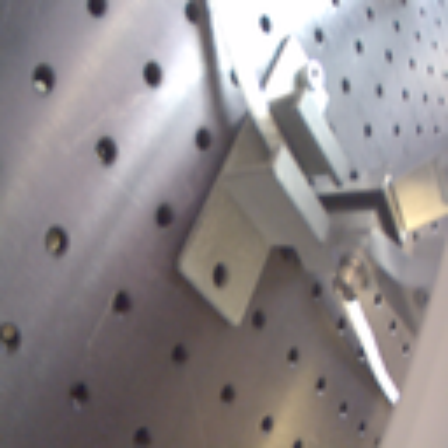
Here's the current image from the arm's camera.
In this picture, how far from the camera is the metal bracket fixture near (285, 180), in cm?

10.9cm

